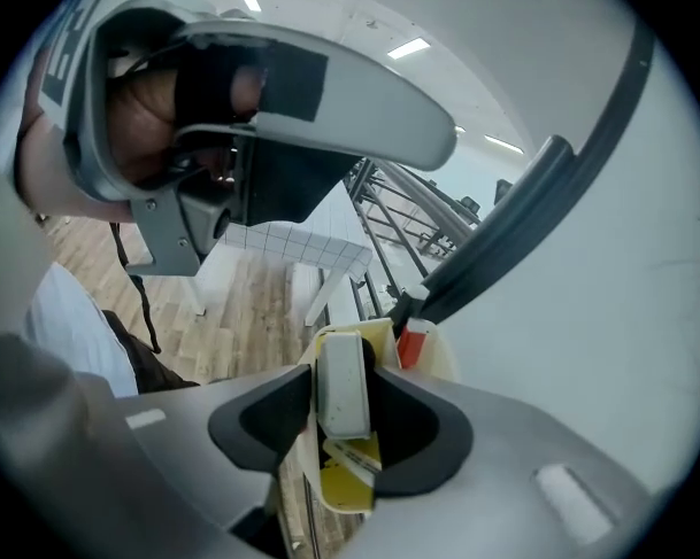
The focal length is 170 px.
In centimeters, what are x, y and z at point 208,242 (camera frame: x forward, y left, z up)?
(7.1, 6.9, 1.8)

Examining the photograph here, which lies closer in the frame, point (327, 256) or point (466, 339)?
point (466, 339)

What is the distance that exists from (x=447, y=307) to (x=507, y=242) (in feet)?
0.23

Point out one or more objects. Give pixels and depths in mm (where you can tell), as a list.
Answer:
- red marker (410,342): 118 mm
- white-grey eraser (344,387): 93 mm
- box (348,487)

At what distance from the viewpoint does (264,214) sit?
0.335 ft

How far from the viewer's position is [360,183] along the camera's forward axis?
4.304 feet

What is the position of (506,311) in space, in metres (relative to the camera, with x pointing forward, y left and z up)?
(0.095, -0.108, -0.022)

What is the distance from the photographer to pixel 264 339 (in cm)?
95.1

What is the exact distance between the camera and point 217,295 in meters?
1.01

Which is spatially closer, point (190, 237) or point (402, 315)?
point (190, 237)

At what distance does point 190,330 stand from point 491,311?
1.27 metres

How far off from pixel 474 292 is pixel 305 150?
0.481 ft

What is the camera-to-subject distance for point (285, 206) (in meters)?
0.10

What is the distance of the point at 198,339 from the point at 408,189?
1394mm

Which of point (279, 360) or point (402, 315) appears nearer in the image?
point (402, 315)

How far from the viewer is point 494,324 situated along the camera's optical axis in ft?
0.33

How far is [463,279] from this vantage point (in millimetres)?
127

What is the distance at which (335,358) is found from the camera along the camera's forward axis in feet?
0.33
